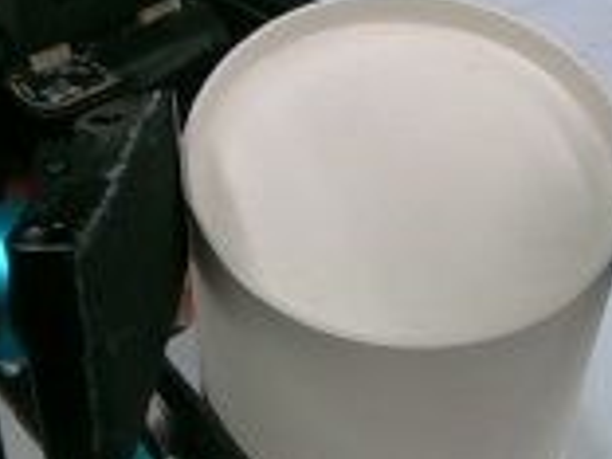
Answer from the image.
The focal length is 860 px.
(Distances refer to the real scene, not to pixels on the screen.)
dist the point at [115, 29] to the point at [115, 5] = 0.006 meters.
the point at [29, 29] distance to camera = 0.176 meters.
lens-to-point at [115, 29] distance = 0.191 meters.
